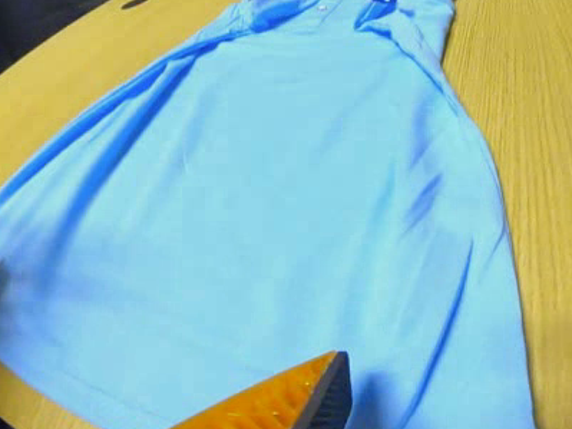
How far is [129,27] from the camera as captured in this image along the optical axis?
0.585 m

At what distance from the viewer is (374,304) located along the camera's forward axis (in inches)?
7.73

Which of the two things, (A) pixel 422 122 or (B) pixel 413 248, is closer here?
(B) pixel 413 248

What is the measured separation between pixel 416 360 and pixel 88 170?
10.87 inches

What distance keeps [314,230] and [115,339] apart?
0.129m

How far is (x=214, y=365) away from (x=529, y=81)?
0.925 feet

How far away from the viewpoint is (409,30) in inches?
13.18

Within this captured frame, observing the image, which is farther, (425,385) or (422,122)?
(422,122)

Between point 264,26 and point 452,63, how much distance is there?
0.702 feet

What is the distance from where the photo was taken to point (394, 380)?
0.168 meters

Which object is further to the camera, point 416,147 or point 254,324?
point 416,147

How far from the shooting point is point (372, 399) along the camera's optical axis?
0.547ft

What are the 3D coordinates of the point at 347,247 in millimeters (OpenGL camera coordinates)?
(30, -18, -223)

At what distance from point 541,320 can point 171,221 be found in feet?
0.686

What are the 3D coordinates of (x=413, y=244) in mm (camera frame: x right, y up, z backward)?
(59, -17, -209)

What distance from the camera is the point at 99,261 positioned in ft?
0.875

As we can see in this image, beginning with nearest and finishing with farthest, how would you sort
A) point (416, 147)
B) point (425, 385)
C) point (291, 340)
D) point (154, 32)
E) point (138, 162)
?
point (425, 385) → point (291, 340) → point (416, 147) → point (138, 162) → point (154, 32)

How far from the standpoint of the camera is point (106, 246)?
275mm

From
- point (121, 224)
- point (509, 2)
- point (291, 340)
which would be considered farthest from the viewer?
point (509, 2)

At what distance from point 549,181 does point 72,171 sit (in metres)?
0.338

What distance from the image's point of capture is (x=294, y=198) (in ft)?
0.845

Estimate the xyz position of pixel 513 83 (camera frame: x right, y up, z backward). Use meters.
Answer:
(0.153, 0.102, -0.274)

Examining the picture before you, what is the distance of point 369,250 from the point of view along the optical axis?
21.8 cm
